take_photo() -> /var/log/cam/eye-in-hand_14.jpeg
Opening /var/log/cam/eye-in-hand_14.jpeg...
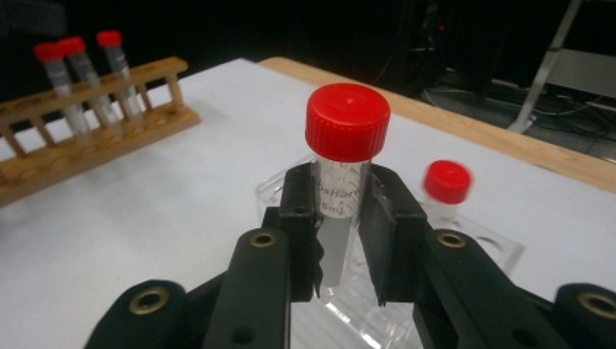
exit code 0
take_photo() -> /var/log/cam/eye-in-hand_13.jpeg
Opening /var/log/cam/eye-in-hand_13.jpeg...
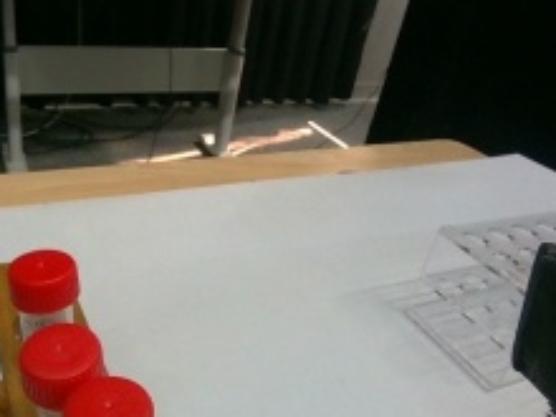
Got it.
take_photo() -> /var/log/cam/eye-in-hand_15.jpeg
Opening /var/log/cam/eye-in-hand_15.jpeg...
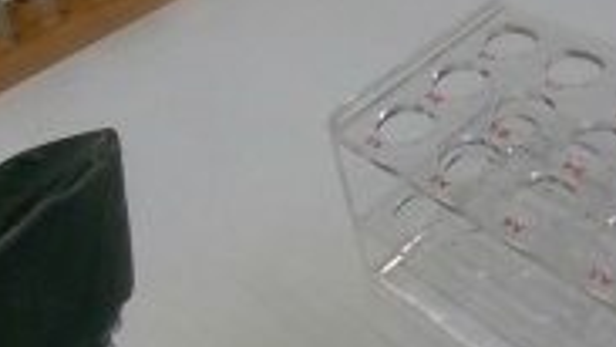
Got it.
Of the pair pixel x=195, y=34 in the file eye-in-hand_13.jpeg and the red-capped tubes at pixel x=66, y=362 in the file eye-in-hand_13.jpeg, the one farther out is pixel x=195, y=34 in the file eye-in-hand_13.jpeg.
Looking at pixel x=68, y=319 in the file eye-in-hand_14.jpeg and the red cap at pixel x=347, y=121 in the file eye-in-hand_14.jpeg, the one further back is pixel x=68, y=319 in the file eye-in-hand_14.jpeg.
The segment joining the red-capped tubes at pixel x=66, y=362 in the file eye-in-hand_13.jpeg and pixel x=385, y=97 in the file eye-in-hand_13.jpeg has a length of 171 cm.
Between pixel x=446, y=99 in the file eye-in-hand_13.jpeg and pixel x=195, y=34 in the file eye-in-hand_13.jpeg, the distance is 104 cm.
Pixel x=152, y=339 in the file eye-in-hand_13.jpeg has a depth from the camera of 32 cm.
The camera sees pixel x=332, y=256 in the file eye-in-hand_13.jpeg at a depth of 45 cm.
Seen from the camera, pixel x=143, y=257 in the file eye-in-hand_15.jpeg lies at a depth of 29 cm.
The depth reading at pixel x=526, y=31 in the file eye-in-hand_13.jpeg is 134 cm.
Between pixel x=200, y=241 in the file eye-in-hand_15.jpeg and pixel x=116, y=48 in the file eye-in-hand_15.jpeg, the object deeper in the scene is pixel x=116, y=48 in the file eye-in-hand_15.jpeg.
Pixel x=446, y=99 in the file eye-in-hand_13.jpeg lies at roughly 158 cm from the camera.
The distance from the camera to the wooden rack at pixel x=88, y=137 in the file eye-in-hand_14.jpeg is 37 cm.
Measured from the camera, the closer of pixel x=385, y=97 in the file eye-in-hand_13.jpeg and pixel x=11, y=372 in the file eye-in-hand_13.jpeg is pixel x=11, y=372 in the file eye-in-hand_13.jpeg.
